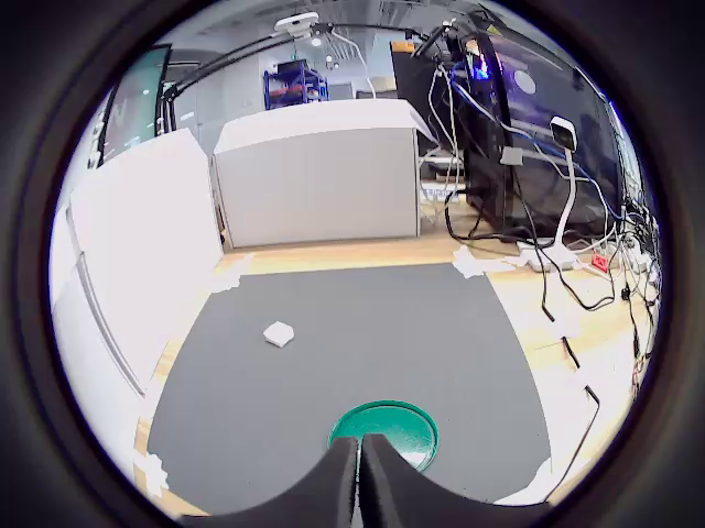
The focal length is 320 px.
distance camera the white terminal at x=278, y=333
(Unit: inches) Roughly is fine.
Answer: The camera is 13 in from the white terminal at x=278, y=333.
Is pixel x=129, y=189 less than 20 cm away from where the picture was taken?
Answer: no
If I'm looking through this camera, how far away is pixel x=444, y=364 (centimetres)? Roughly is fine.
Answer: I'd say 27 cm.
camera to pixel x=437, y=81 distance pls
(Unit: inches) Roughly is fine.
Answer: It's about 18 in away.
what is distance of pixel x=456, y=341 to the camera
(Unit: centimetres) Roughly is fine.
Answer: 30 cm, roughly.
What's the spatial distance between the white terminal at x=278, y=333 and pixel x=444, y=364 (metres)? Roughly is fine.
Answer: It comes to 0.18 m.
